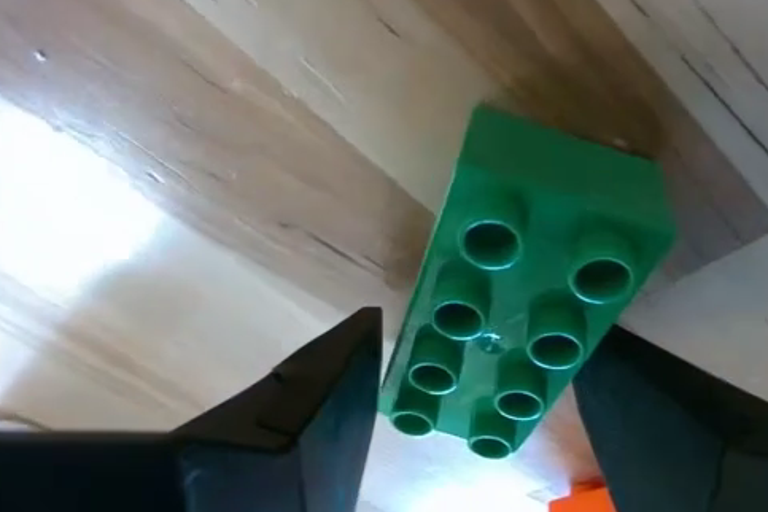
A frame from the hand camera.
1. Across and up/down, how far is the green block near [538, 279] from where the TCP is pointing?
4 mm to the right, 26 mm up
